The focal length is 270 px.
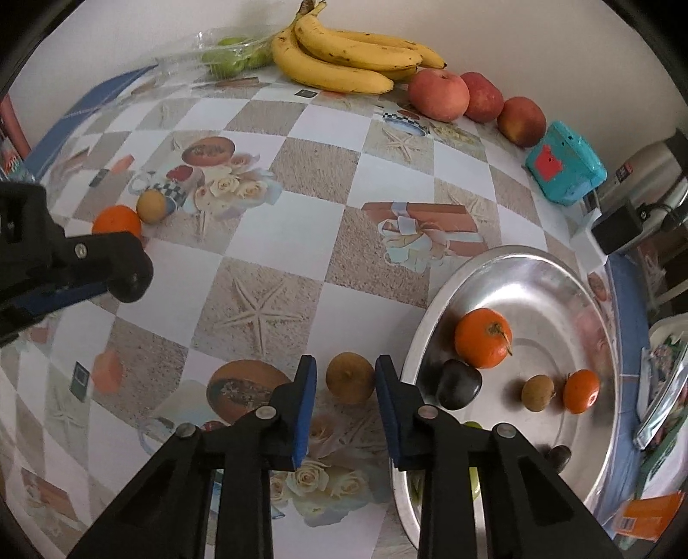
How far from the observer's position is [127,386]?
11.5cm

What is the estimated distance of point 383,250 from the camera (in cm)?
17.1

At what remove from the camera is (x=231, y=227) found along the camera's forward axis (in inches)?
6.37

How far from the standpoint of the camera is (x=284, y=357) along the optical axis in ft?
0.46

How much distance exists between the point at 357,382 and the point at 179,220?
0.16m

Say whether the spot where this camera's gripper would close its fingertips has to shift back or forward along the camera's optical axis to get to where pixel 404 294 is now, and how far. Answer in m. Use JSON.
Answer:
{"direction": "forward", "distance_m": 0.033}

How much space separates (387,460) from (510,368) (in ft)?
0.35

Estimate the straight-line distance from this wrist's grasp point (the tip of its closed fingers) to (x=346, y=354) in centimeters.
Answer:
0.7

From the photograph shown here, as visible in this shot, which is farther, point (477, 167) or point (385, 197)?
point (477, 167)

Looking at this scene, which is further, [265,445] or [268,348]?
[268,348]

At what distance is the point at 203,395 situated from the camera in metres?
0.12

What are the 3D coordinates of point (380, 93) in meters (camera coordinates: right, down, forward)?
(0.043, -0.233, 0.236)

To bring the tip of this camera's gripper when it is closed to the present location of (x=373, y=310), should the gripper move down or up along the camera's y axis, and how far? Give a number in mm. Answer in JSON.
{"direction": "up", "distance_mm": 28}

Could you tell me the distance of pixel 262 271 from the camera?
154 millimetres

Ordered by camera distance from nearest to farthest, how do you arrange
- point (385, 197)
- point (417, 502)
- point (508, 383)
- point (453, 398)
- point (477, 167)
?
1. point (417, 502)
2. point (453, 398)
3. point (508, 383)
4. point (385, 197)
5. point (477, 167)

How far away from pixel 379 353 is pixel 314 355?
0.04 meters

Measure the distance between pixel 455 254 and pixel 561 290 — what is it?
10.3 cm

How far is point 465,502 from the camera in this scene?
0.133ft

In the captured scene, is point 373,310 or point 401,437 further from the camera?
point 373,310

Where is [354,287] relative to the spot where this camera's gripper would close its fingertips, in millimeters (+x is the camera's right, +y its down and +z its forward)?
(6, -42, 30)

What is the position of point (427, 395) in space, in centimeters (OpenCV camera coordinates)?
(4.7, 5.5, 13.4)

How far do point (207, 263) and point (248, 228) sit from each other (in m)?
0.04

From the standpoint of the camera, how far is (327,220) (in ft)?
0.57

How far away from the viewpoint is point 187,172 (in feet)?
0.57

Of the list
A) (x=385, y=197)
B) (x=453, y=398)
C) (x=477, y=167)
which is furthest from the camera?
(x=477, y=167)

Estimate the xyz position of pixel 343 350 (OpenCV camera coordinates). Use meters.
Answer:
(0.001, 0.030, 0.146)

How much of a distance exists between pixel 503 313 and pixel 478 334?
54mm
